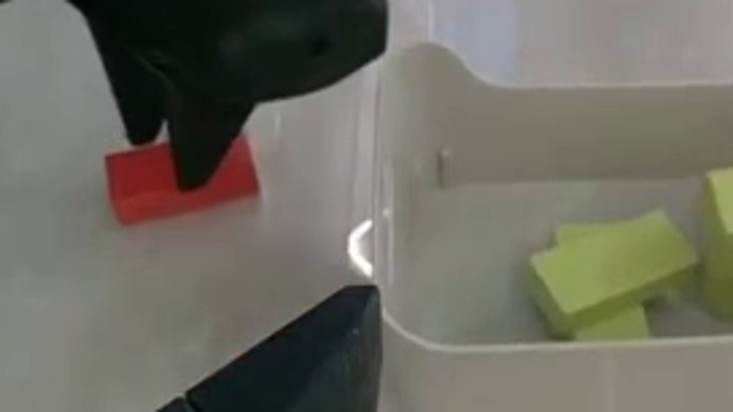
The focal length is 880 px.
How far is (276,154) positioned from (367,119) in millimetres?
46

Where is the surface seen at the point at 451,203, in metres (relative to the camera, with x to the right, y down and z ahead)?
(0.038, -0.002, 0.380)

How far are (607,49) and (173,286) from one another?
0.802ft

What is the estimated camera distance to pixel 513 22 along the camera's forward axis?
18.32 inches

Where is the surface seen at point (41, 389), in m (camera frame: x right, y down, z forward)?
(-0.116, 0.067, 0.344)

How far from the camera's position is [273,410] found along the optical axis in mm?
74

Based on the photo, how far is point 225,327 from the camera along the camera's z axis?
0.355 metres

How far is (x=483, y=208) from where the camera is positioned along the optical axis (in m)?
0.377

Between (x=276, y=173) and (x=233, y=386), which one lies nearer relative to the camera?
(x=233, y=386)

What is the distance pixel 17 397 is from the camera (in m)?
0.343

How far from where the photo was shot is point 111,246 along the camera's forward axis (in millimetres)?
385

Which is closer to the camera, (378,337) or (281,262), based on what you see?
(378,337)

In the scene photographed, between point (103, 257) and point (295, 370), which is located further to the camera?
point (103, 257)

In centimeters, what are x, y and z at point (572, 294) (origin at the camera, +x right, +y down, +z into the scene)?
(7.6, 3.2, 31.3)

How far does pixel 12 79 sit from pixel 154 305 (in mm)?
165

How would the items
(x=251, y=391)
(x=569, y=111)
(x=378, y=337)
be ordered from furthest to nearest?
(x=569, y=111) > (x=378, y=337) > (x=251, y=391)

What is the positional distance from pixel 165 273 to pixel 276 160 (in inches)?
2.87

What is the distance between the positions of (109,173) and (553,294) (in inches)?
7.73

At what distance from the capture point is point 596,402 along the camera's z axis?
0.274 meters

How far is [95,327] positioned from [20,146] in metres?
0.113

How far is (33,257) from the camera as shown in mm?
385

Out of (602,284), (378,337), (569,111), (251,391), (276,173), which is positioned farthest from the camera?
(276,173)

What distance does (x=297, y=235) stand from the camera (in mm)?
382
